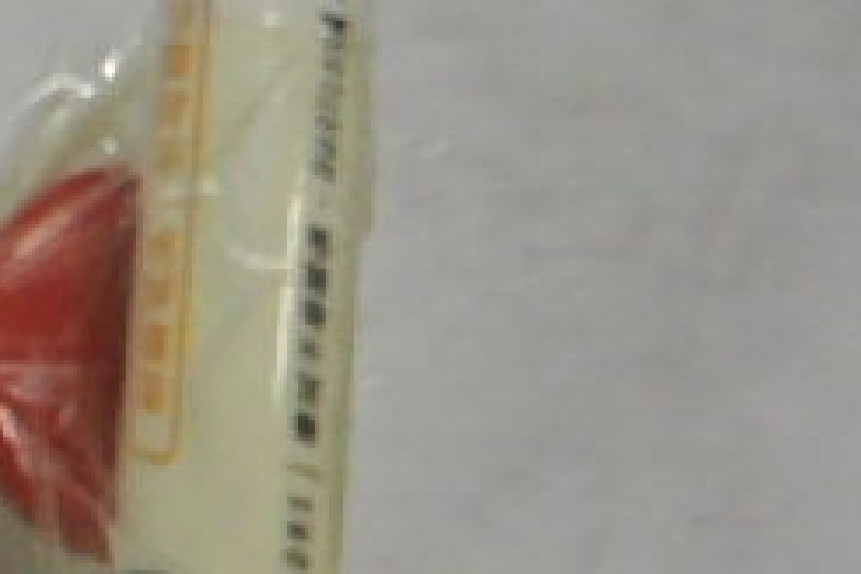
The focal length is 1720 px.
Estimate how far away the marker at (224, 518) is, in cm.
10.7
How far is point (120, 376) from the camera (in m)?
0.116
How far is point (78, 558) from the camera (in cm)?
11.6
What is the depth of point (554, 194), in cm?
20.7
